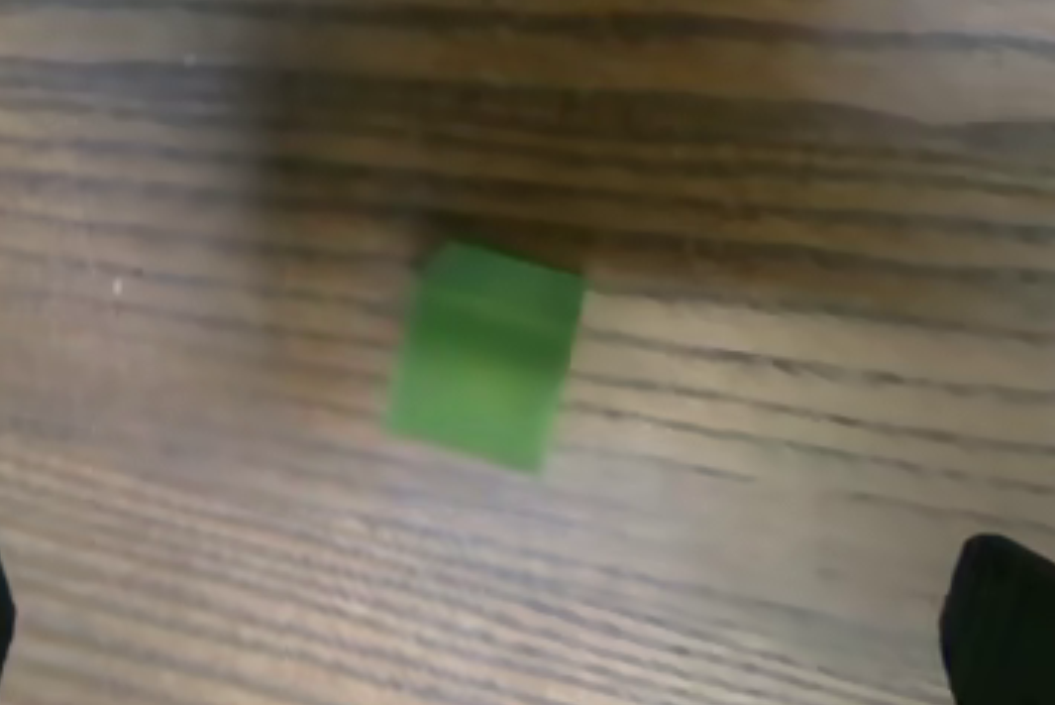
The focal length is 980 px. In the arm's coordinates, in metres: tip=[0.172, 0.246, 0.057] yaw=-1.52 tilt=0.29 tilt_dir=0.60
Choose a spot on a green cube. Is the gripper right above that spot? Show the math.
Green cube: pixel (488, 358)
Spot straight below the gripper: (528, 406)
Gap right in the picture ≈ -0.006 m
Gap up in the picture ≈ 0.007 m
Picture right, in the arm's axes = (cos(yaw), sin(yaw)) = (cos(-1.52), sin(-1.52)) = (0.051, -0.999)
Picture up, in the arm's axes = (-sin(yaw), cos(yaw)) = (0.999, 0.051)
Move = gap right × picture right + gap up × picture up = -0.006 × (0.051, -0.999) + 0.007 × (0.999, 0.051) = (0.007, 0.006) m
Goal = tip + move = (0.172, 0.246) + (0.007, 0.006) = (0.179, 0.252) m
Distance to move = √(0.007² + 0.006²) = 0.009 m
Lined up (within 0.02 m)? 0.009 < 0.02, so yes
